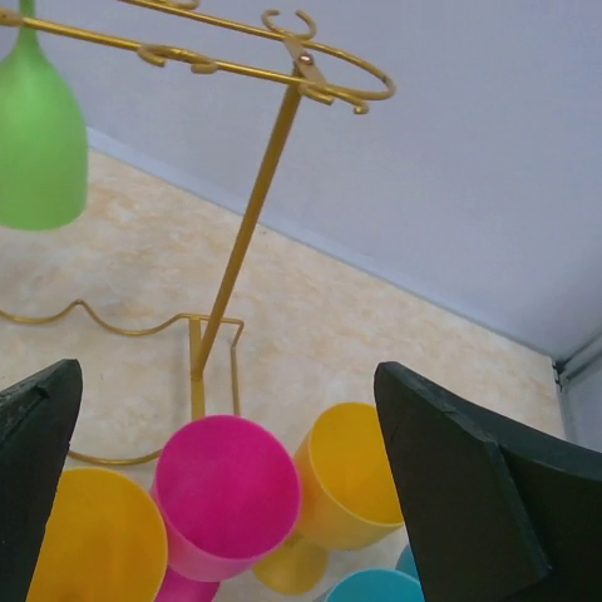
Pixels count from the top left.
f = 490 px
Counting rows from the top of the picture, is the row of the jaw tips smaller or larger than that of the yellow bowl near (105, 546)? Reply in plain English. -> The row number is smaller for the jaw tips.
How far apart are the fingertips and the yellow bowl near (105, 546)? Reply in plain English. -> Right now, the yellow bowl near (105, 546) is 20.6 cm from the gripper tips.
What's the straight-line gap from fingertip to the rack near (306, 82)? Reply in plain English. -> The rack lies roughly 15.7 cm from the fingertips.
